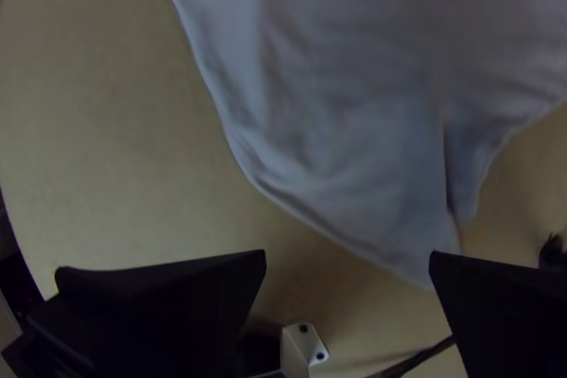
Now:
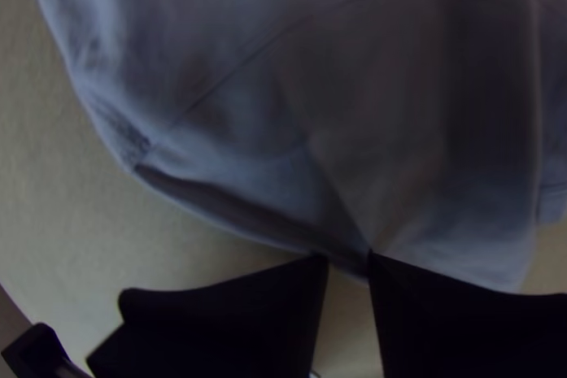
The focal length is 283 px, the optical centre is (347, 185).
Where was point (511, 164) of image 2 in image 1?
[439, 190]
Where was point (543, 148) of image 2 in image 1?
[457, 181]
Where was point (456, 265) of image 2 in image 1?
[416, 250]
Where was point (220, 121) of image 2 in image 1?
[306, 162]
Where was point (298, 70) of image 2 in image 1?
[342, 144]
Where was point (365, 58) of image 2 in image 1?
[369, 140]
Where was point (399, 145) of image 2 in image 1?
[382, 179]
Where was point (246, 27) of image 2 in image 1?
[322, 123]
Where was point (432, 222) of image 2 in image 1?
[399, 220]
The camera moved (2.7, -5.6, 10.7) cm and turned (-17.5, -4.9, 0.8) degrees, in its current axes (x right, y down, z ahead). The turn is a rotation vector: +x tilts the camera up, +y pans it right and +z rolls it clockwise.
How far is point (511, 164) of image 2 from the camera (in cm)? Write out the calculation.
In image 1: (439, 190)
Lens distortion: too large to triangulate
Estimated depth ~ 10.3 cm
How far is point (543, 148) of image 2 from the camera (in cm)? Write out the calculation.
In image 1: (457, 181)
Lens distortion: too large to triangulate
Estimated depth ~ 10.0 cm
